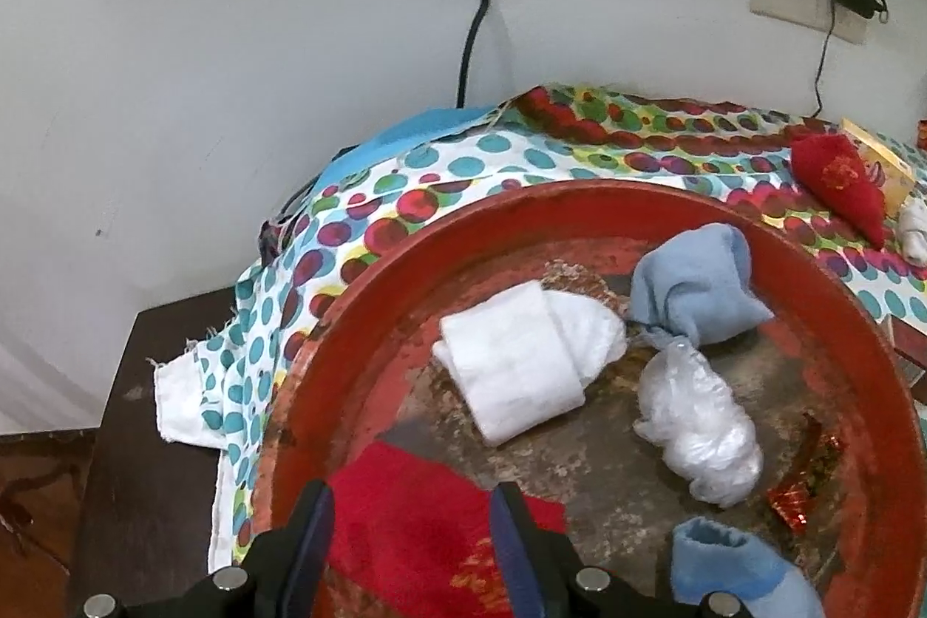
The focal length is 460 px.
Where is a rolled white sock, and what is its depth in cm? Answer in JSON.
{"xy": [522, 362], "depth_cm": 18.5}
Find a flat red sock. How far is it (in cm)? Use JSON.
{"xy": [418, 540], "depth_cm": 14.8}
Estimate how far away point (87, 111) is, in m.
0.316
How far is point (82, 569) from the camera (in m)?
0.373
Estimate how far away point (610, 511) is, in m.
0.178
